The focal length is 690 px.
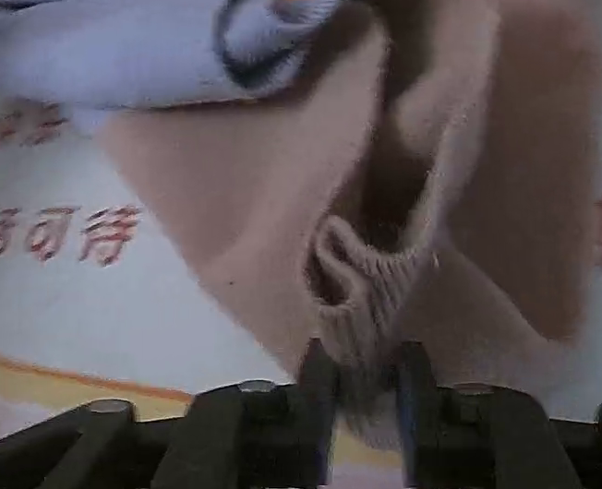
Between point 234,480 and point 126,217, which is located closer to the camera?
point 234,480

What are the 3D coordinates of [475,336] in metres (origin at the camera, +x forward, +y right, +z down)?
(0.153, 0.040, 0.021)

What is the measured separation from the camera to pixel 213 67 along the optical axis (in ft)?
0.749

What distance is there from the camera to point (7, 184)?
317 mm

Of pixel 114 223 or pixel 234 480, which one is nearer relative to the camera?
pixel 234 480

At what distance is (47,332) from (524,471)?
0.732ft

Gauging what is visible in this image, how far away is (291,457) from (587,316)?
0.403 feet

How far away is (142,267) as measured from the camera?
0.838 ft

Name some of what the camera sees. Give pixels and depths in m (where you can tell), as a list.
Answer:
- brown sleeve (443, 135)
- ribbed cuff (365, 282)
- cloth (548, 88): 0.210 m

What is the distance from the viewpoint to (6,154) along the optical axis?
1.086ft

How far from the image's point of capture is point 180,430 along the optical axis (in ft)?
0.286

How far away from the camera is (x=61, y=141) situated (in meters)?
0.317

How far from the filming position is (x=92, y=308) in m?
0.255

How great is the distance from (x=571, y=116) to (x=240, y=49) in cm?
11.3

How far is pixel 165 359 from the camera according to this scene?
0.755 ft

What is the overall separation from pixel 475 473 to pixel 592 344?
0.346 ft

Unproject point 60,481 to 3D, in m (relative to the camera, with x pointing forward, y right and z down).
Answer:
(0.071, -0.027, 0.027)

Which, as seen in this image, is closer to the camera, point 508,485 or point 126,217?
point 508,485
